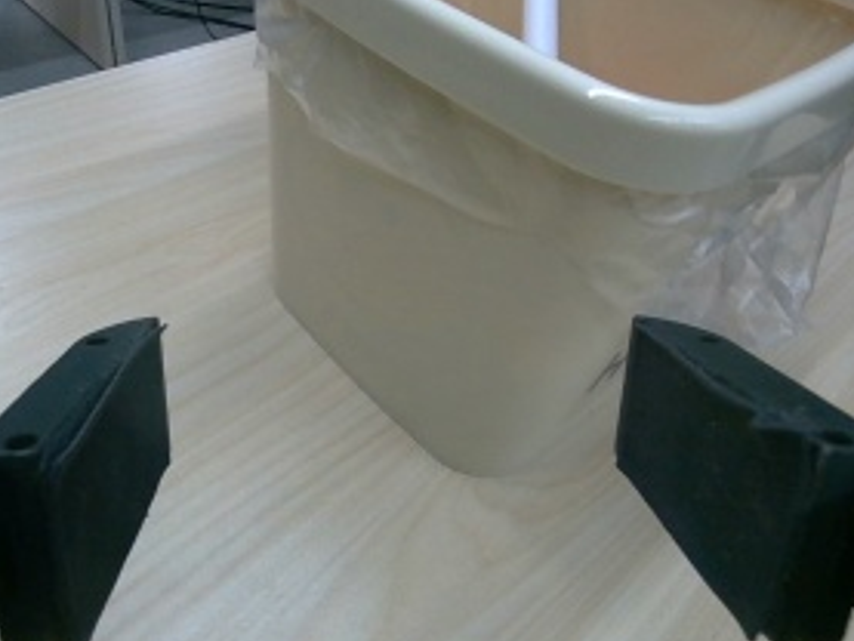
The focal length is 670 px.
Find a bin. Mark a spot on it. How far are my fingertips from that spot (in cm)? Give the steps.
Where the fingertips would meet: pixel (402, 359), depth ~ 11.4 cm
Bin: pixel (568, 183), depth ~ 14.7 cm
Ahead = object depth - fingertip depth = 14.7 - 11.4 = 3.3 cm
Right of the fingertips ~ 4.0 cm
Down from the fingertips ~ -3.6 cm
Distance = sqrt(ahead**2 + right**2 + down**2) = sqrt(3.3**2 + 4.0**2 + (-3.6)**2) = 6.3 cm
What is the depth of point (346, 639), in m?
0.200
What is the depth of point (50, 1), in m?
1.738
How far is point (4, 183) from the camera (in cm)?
32.8
